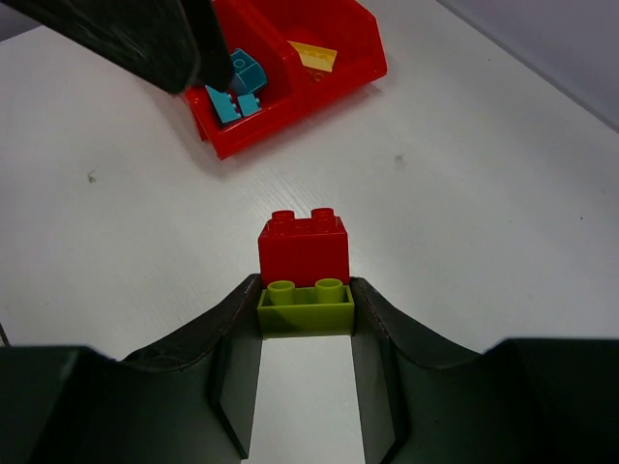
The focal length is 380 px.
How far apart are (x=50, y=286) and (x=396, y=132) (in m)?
0.415

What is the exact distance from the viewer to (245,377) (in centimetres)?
10.6

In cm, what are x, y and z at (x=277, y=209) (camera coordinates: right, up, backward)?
(-3.2, 2.3, -41.8)

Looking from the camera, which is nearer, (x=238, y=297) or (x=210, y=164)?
(x=238, y=297)

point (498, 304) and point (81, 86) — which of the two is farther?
point (81, 86)

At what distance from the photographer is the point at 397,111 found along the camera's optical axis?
0.483 m

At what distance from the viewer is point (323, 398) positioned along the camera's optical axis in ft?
1.105

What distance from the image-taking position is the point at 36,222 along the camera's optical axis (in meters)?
0.404

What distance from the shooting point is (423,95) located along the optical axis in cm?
49.7

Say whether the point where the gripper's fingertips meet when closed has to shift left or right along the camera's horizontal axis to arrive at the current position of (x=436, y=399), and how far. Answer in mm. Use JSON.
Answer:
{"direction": "right", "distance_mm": 17}

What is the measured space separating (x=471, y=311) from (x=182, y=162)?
0.352 m

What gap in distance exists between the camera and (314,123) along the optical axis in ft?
1.545

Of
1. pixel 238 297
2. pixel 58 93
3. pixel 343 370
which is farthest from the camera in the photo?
pixel 58 93

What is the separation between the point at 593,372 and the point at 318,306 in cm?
9.3

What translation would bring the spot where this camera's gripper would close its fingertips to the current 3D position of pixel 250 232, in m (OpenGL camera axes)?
(-0.059, 0.019, -0.256)

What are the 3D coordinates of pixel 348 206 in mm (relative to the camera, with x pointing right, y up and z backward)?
(47, 27, -422)

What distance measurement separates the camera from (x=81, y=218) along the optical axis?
0.407 meters

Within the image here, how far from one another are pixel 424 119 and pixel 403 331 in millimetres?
442

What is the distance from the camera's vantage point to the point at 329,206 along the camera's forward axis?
0.423m

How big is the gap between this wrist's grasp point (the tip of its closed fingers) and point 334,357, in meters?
0.227

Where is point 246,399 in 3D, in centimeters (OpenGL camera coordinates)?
(-1.7, -4.8, -10.8)

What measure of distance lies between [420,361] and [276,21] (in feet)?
1.823

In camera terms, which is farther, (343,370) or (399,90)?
(399,90)

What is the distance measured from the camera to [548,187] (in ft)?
1.445

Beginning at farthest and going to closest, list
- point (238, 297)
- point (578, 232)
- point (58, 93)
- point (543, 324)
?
point (58, 93)
point (578, 232)
point (543, 324)
point (238, 297)

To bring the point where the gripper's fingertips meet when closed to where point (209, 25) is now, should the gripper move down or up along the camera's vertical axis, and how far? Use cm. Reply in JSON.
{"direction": "up", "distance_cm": 11.1}

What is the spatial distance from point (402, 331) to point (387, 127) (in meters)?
0.420
